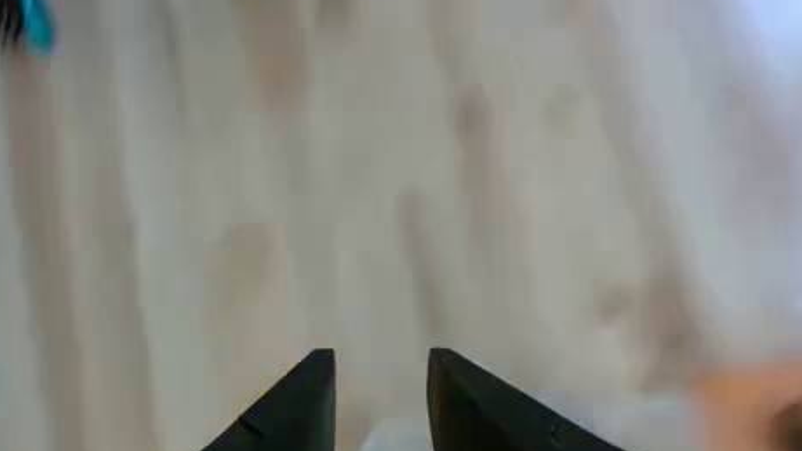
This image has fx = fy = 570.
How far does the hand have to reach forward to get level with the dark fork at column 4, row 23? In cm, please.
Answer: About 33.7 cm, forward only.
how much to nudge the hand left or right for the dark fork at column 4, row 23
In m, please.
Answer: About 0.247 m left, I think.
